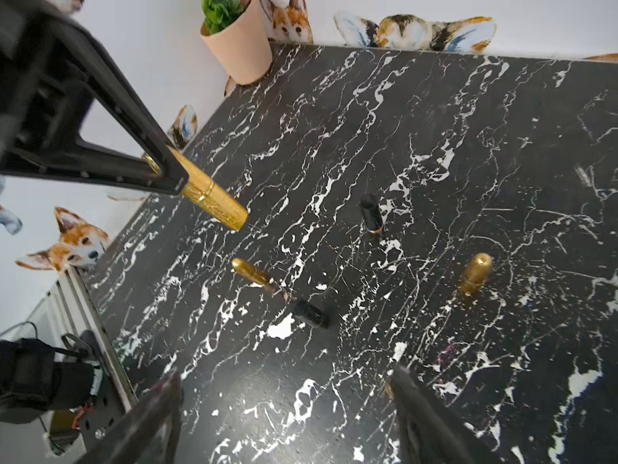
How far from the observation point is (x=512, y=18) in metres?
0.391

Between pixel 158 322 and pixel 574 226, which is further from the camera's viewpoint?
pixel 158 322

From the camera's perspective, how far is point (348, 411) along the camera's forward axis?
281mm

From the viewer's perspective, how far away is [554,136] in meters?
0.332

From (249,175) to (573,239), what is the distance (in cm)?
44.7

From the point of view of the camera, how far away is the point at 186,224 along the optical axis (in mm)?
496

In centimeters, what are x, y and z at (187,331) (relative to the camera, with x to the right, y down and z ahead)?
(-19.2, 14.7, 39.2)

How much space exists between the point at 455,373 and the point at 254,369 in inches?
8.98

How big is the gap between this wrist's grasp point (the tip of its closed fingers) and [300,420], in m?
0.246

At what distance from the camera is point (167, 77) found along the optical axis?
1.927 ft

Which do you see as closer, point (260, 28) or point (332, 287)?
point (332, 287)

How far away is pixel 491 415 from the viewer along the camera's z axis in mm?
246

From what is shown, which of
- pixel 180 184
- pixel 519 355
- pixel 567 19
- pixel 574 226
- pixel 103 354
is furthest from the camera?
pixel 103 354

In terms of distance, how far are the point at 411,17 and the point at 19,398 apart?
780 millimetres

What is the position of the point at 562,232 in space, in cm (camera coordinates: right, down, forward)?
(25.9, 0.1, 28.9)

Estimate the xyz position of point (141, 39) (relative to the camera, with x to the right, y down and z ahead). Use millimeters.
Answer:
(-357, -380, 526)

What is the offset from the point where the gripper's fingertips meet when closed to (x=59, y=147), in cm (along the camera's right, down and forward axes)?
(-10.0, -8.5, 0.8)

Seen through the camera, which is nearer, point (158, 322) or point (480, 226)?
point (480, 226)

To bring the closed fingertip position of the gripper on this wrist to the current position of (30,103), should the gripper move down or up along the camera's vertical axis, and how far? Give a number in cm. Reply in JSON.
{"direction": "up", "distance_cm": 9.6}

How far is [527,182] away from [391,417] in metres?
0.288

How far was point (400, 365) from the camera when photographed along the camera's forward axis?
284 mm

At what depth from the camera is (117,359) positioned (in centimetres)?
42.3

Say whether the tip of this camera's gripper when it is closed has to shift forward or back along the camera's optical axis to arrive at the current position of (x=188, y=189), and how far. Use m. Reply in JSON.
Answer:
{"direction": "forward", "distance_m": 0.053}

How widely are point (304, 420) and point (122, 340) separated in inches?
13.98

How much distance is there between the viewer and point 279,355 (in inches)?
13.00

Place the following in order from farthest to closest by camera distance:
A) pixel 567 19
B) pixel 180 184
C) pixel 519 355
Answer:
pixel 567 19 > pixel 519 355 > pixel 180 184

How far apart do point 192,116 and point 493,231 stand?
689 millimetres
